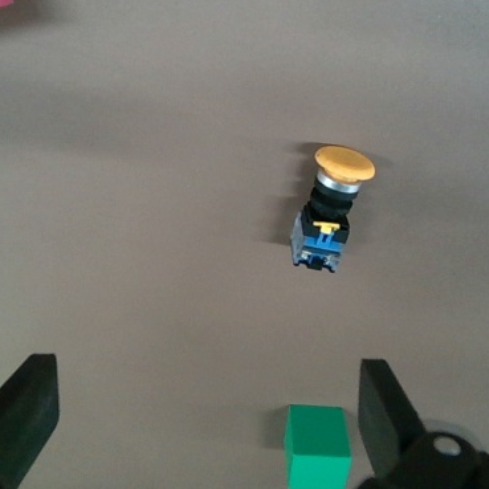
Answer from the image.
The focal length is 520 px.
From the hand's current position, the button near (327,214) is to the right.
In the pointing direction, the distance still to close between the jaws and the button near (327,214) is 0.17 meters.
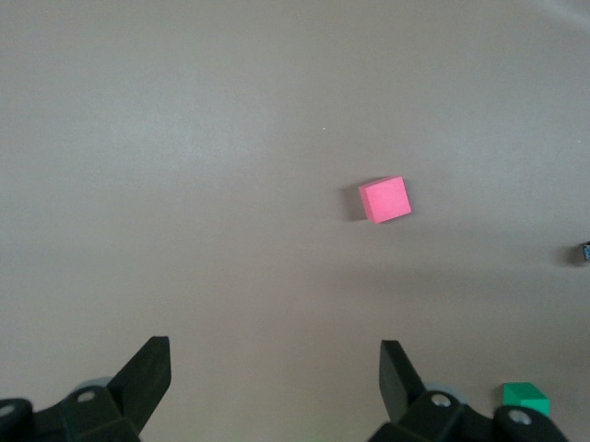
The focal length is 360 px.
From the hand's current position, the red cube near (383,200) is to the right.
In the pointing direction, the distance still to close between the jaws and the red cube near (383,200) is 0.40 meters.
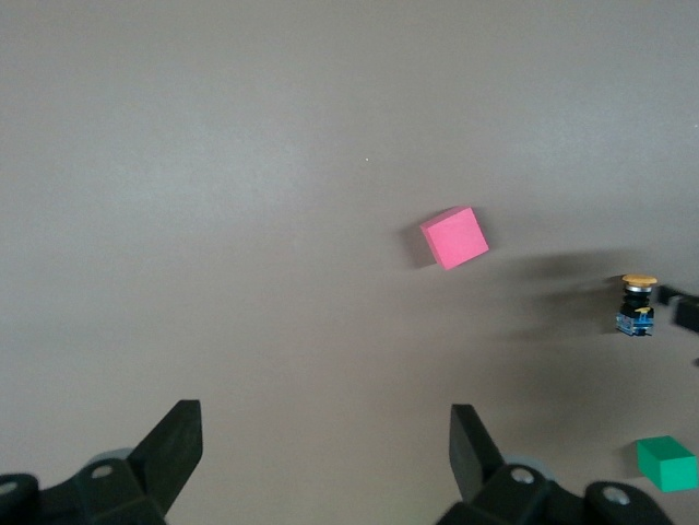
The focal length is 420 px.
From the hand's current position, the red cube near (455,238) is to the right.
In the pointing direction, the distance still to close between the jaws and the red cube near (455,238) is 0.37 meters.
